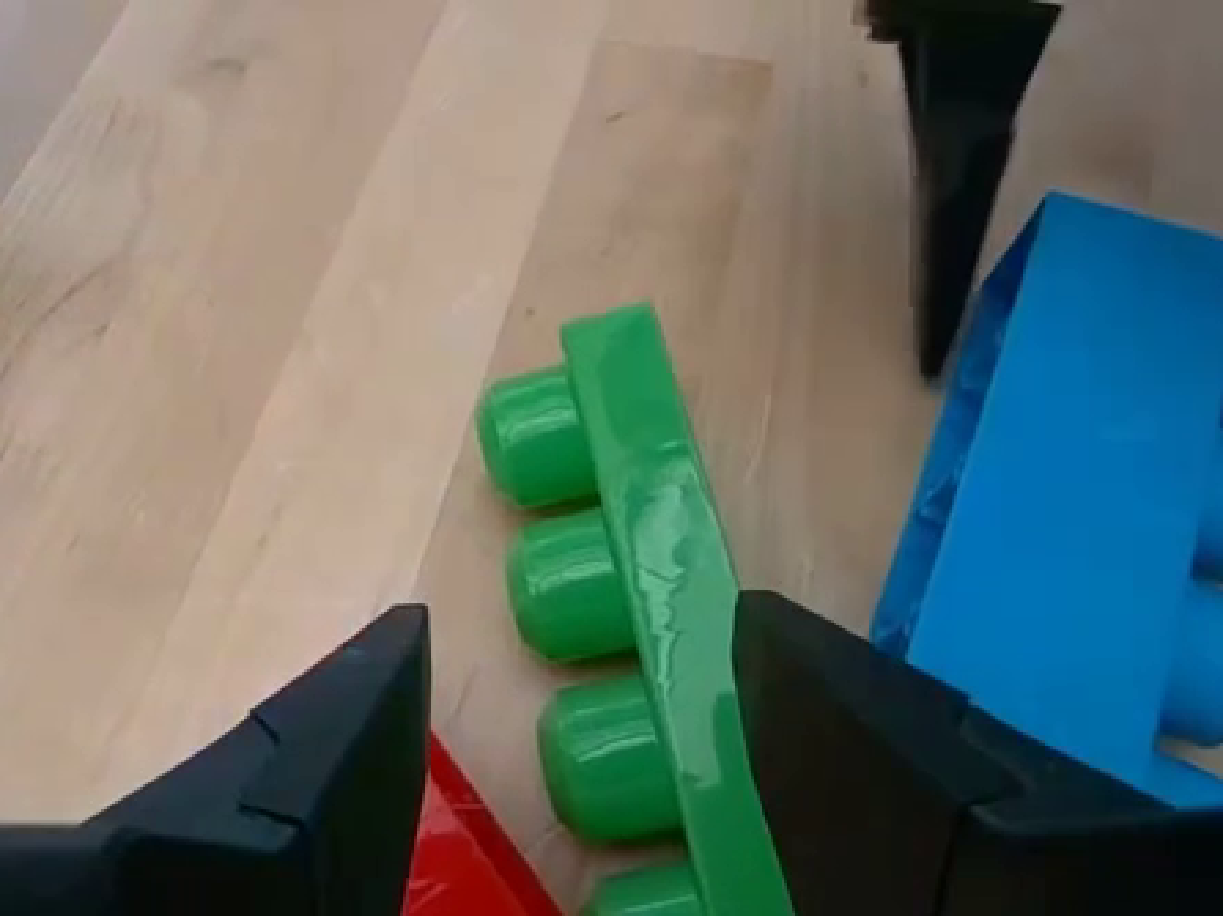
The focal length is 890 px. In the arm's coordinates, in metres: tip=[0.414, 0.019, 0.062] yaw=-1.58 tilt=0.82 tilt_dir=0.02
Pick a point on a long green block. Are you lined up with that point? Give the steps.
Long green block: at (654, 673)
Where the gripper would land if lowered vertically: (553, 729)
Error right in the image: about 0.016 m
Error up in the image: about 0.007 m
Image right, in the arm's axes = (cos(yaw), sin(yaw)) = (cos(-1.58), sin(-1.58)) = (-0.009, -1.000)
Image up, in the arm's axes = (-sin(yaw), cos(yaw)) = (1.000, -0.009)
Move = error right * image right + error up * image up = 0.016 * (-0.009, -1.000) + 0.007 * (1.000, -0.009) = (0.007, -0.016) m
Target = tip + move = (0.414, 0.019) + (0.007, -0.016) = (0.421, 0.003) m
Distance to move = sqrt(0.007^2 + (-0.016)^2) = 0.017 m
Lined up (within 0.02 m)? 0.017 < 0.02, so yes
